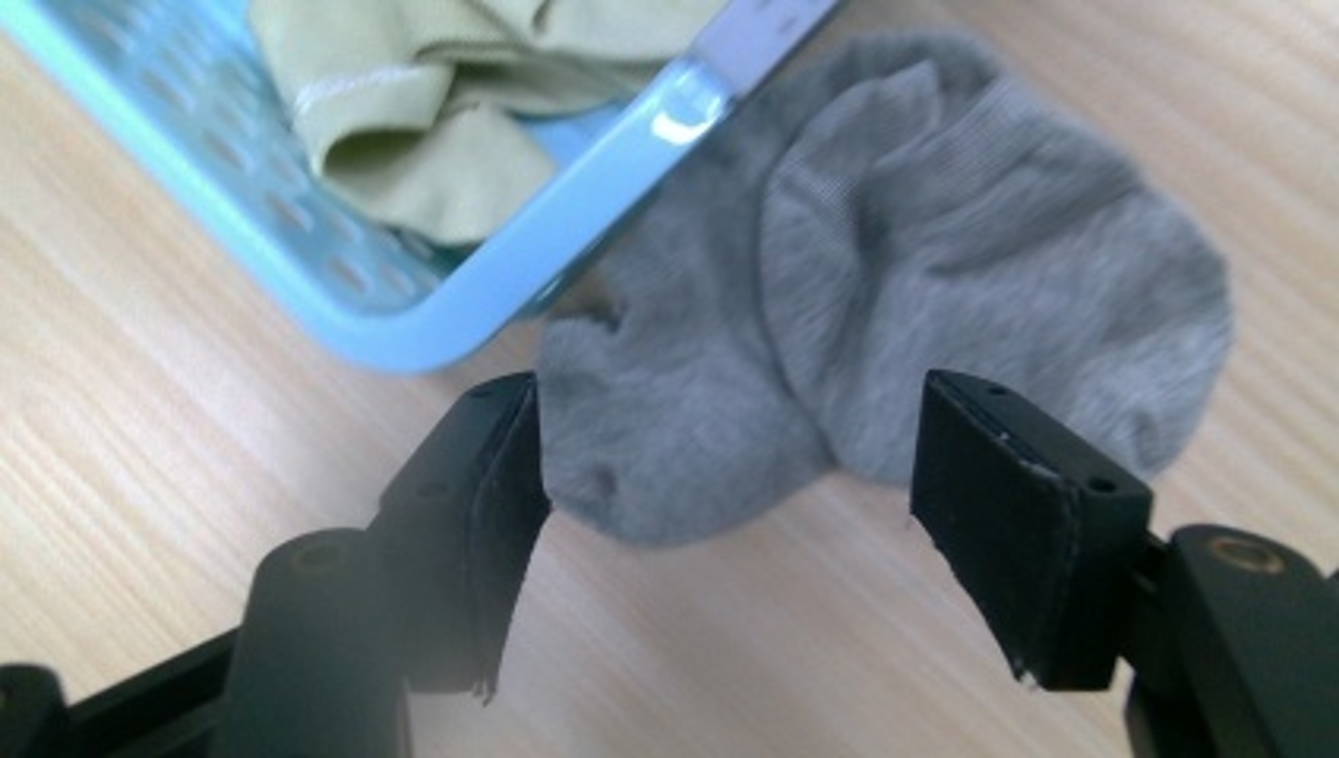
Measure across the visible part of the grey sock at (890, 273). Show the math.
Real size ≈ 15.2 cm
Edge pixels: (550, 321), (1197, 230)
Size in the image = √((1197 - 550)² + (321 - 230)²) = 653 px
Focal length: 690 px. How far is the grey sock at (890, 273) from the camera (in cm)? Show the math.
Depth = focal length · real size / size in the image = 690 · 15.2 / 653 = 16.1 cm
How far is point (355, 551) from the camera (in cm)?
6.8
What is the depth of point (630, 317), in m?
0.163
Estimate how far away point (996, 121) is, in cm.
14.7
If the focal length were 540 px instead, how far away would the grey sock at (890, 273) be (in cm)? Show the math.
Depth = focal length · real size / size in the image = 540 · 15.2 / 653 = 12.6 cm
